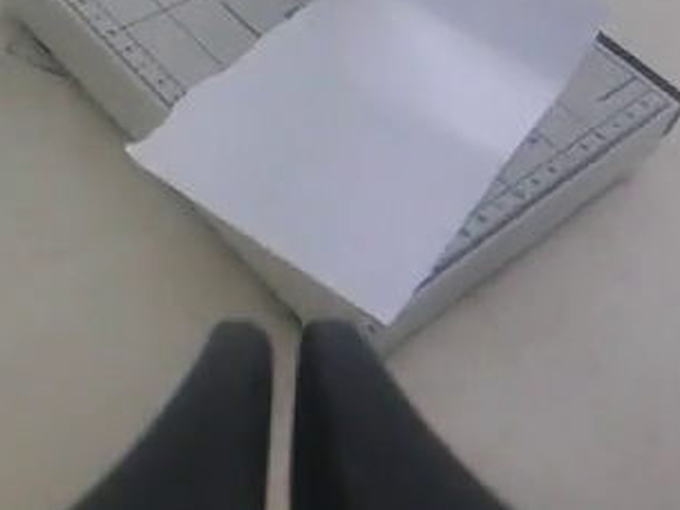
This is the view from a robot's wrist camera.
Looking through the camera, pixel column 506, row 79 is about 42.5 cm away.
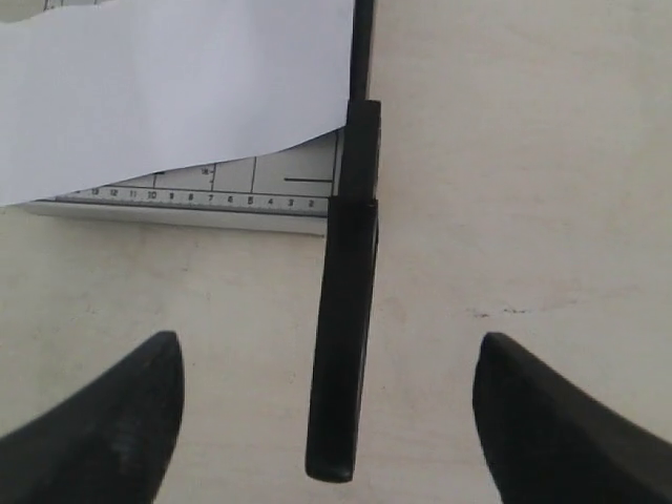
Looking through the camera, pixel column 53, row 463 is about 6.7 cm away.
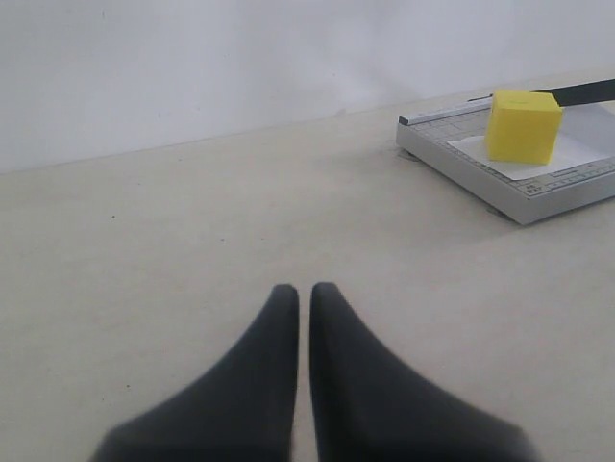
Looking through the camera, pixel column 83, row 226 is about 48.6 cm away.
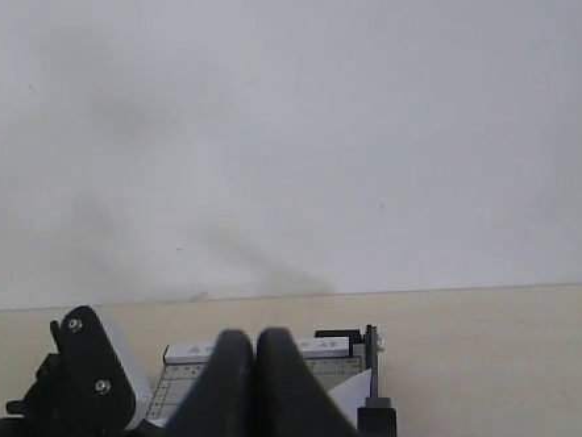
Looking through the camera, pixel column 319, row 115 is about 62.3 cm away.
